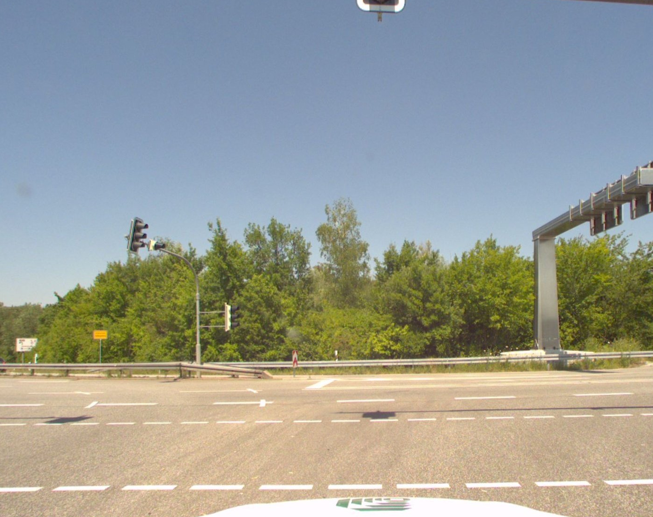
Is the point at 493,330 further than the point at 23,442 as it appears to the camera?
Yes

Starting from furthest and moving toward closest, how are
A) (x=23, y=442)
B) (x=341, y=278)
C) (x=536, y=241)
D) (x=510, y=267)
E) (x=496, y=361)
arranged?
(x=341, y=278)
(x=510, y=267)
(x=536, y=241)
(x=496, y=361)
(x=23, y=442)

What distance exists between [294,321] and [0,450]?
24.1 meters

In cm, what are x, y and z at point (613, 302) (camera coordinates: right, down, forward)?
(2186, 317, 3255)

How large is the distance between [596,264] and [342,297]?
1942cm

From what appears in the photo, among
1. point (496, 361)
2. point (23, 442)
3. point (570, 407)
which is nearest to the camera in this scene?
point (23, 442)

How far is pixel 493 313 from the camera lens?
84.2 feet

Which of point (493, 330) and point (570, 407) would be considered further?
point (493, 330)

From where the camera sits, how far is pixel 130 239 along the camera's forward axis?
18.7m

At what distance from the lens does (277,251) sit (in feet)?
119

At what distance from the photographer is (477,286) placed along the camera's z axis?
2565 centimetres

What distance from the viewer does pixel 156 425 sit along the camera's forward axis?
8146 millimetres

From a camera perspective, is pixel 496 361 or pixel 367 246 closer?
pixel 496 361

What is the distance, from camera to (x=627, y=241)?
112 ft

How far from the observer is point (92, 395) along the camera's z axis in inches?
588

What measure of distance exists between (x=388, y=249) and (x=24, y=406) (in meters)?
24.2

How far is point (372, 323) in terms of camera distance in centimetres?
2883

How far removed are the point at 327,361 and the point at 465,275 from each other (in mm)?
9970

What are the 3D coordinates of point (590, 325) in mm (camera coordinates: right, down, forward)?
(17840, 4323, 28763)

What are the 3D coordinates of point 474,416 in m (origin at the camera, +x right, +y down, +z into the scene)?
(2.75, 2.84, 7.85)

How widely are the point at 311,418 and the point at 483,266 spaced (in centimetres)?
2496

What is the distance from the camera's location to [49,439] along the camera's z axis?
7.17 metres

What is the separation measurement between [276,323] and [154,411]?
19755 millimetres
